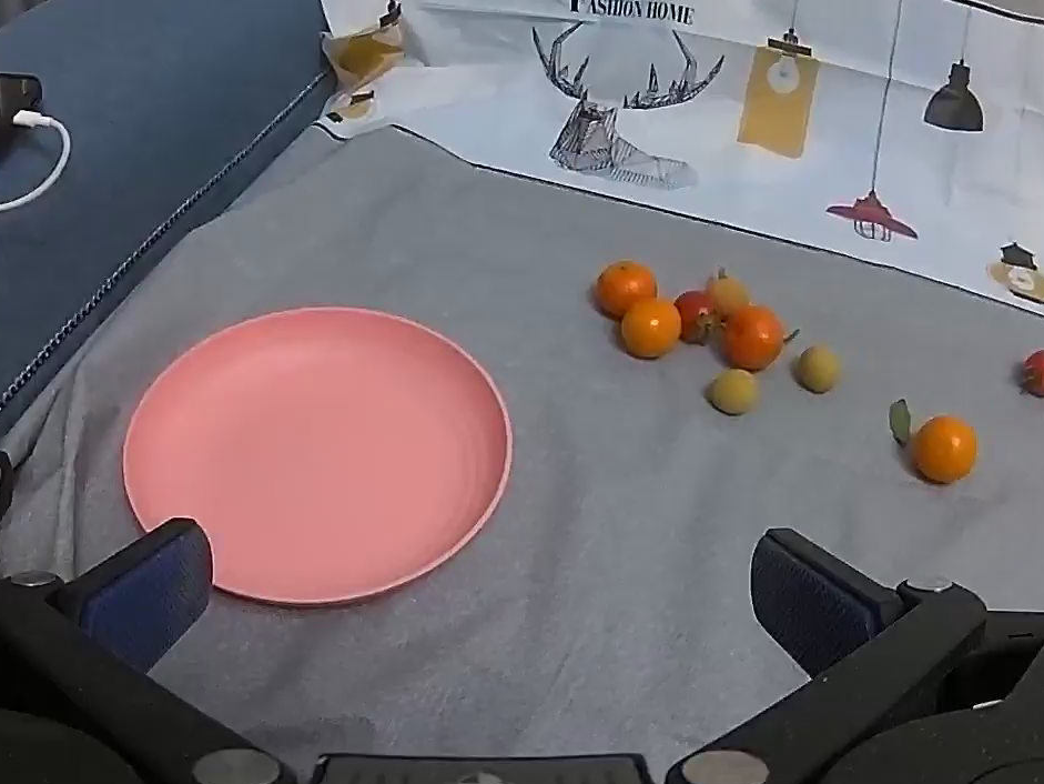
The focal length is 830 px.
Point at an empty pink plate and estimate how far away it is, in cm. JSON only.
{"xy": [315, 453], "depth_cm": 43.5}
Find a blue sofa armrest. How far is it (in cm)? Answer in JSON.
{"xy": [46, 258], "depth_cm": 42.3}
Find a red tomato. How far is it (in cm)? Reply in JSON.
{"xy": [1041, 372], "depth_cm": 48.0}
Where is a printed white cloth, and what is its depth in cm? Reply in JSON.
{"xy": [822, 80], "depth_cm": 69.7}
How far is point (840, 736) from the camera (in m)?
0.061
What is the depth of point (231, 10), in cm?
60.2
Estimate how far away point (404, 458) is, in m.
0.435
